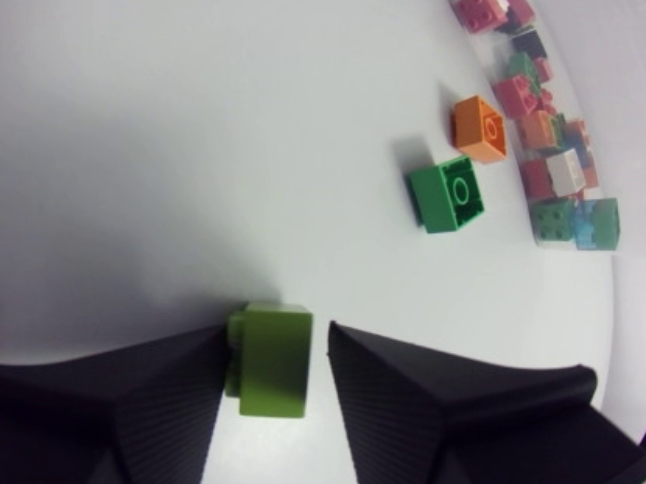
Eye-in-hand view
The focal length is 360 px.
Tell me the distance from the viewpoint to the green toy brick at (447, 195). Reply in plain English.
Somewhere near 149 mm.
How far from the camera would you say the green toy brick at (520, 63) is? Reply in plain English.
197 mm from the camera.
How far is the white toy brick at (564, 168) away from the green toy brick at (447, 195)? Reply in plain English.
Somewhere around 149 mm.
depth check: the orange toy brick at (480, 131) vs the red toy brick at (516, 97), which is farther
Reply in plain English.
The red toy brick.
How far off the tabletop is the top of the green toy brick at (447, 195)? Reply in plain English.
It reaches 22 mm.
